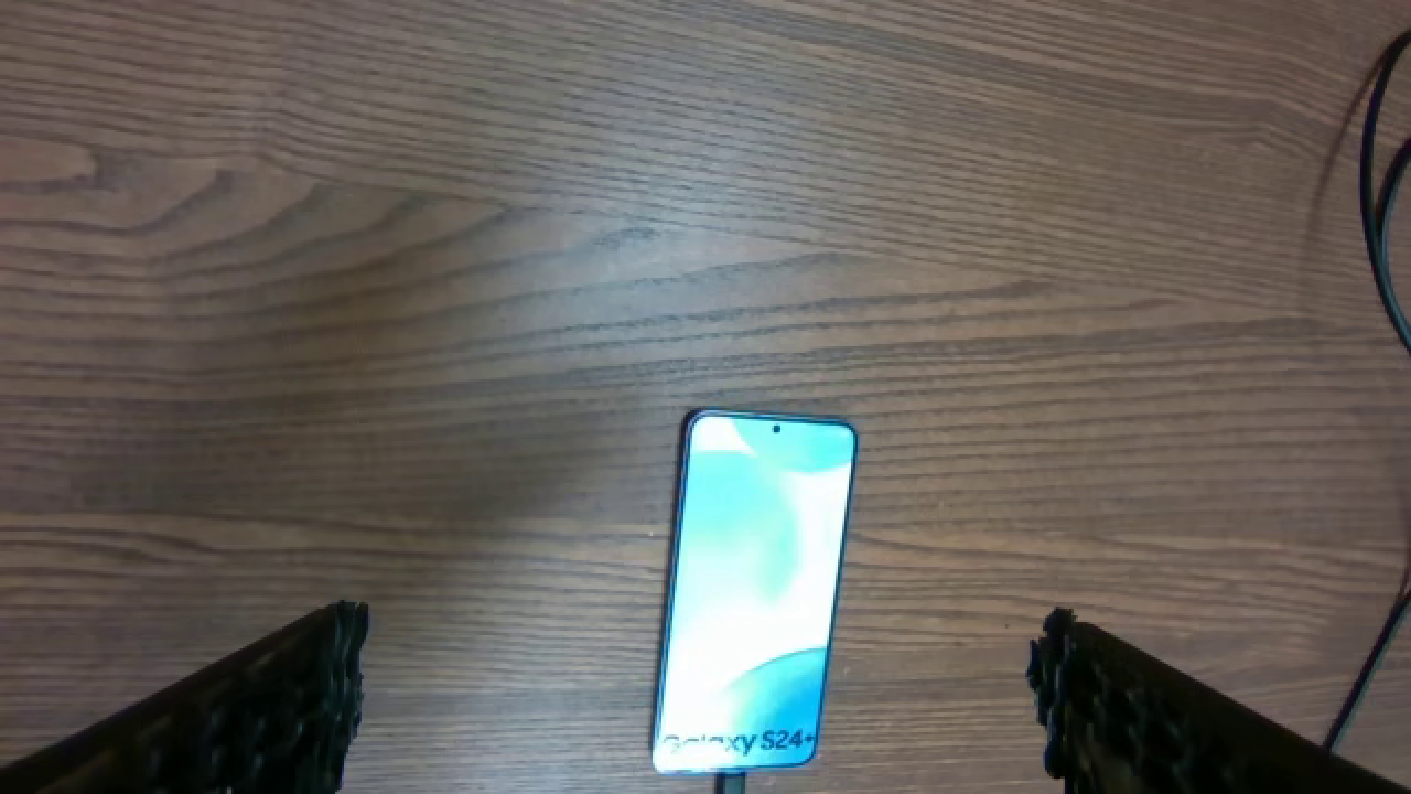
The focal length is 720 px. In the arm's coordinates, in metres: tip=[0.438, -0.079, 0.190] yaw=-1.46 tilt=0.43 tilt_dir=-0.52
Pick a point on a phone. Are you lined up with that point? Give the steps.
Phone: at (766, 464)
Spot straight below the gripper: (572, 430)
Gap right in the picture ≈ 0.078 m
Gap up in the picture ≈ -0.015 m
Picture right, in the arm's axes = (cos(yaw), sin(yaw)) = (cos(-1.46), sin(-1.46)) = (0.111, -0.994)
Picture up, in the arm's axes = (-sin(yaw), cos(yaw)) = (0.994, 0.111)
Move = gap right × picture right + gap up × picture up = 0.078 × (0.111, -0.994) + (-0.015) × (0.994, 0.111) = (-0.006, -0.079) m
New position = tip + move = (0.438, -0.079) + (-0.006, -0.079) = (0.432, -0.158) m
Length of the move = √((-0.006)² + (-0.079)²) = 0.079 m
Lined up (within 0.02 m)? 0.079 ≥ 0.02, so no
